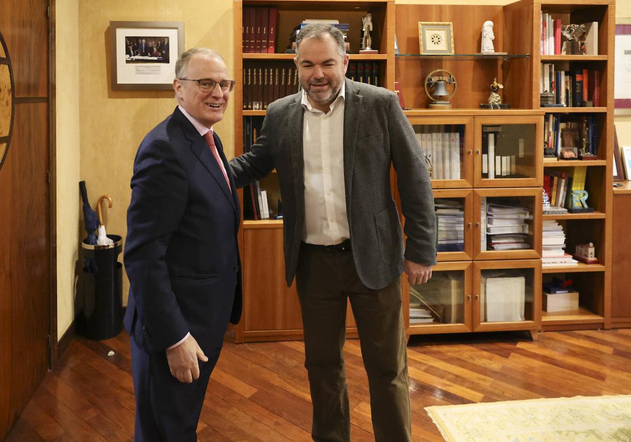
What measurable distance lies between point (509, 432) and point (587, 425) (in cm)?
37

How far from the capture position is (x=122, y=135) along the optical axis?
12.8 feet

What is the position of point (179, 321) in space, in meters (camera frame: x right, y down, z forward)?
(-0.36, 0.27, 1.55)

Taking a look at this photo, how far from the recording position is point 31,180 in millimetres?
2908

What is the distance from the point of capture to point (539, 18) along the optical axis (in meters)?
3.67

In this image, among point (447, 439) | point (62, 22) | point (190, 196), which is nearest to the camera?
point (190, 196)

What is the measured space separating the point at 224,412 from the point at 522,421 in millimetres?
1377

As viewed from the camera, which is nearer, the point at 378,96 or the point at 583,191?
the point at 378,96

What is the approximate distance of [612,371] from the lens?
126 inches

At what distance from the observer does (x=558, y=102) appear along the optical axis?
12.8 feet

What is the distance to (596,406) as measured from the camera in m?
2.79

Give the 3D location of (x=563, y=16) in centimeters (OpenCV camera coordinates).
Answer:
(171, -141, 402)

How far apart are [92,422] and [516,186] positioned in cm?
272

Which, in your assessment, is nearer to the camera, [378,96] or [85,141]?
[378,96]

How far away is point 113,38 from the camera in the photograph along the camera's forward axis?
379 centimetres

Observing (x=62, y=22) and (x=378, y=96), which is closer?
(x=378, y=96)

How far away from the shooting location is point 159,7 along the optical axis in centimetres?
383

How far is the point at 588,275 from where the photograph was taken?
161 inches

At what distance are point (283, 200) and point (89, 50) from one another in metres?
2.33

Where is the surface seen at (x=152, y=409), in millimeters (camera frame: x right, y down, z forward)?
(-450, 518, 1607)

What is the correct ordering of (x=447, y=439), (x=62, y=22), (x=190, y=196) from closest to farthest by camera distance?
1. (x=190, y=196)
2. (x=447, y=439)
3. (x=62, y=22)

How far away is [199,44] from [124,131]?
763 millimetres

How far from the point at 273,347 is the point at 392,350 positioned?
1.63 metres
